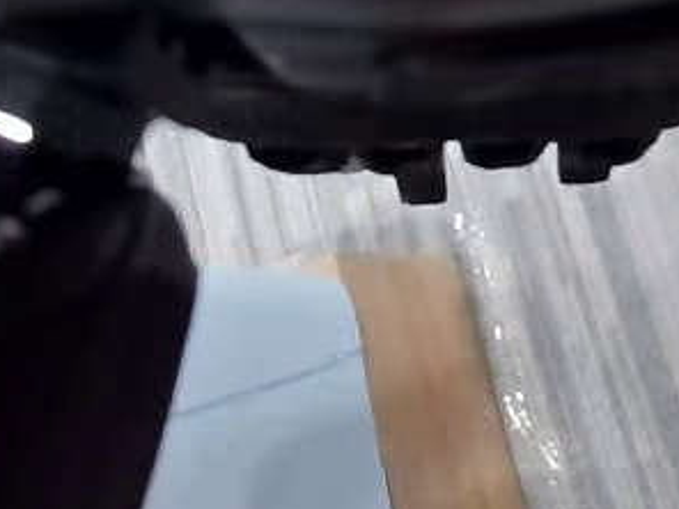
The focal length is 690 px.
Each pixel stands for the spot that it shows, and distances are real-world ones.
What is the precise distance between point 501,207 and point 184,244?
2.438ft

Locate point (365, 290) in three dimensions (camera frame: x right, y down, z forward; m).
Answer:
(0.028, 0.041, 0.721)

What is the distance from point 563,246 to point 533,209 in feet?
0.177

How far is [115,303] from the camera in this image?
0.064 m

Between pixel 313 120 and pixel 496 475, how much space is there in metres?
0.782

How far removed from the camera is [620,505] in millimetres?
702

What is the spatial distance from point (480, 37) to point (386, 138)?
1.9 cm

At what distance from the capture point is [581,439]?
2.395 ft

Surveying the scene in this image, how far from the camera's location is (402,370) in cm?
72.3

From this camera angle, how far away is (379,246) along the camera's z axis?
83.8 centimetres

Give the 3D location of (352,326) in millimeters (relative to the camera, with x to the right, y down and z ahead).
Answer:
(13, 76, 691)

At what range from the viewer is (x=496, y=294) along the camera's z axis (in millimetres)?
796

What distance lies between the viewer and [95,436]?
6.6cm

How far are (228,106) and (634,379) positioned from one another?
71.4 centimetres

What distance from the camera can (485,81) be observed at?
0.190ft

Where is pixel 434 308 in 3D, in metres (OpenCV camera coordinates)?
(0.111, 0.066, 0.793)

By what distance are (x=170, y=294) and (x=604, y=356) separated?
2.338ft

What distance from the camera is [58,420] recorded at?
62 millimetres
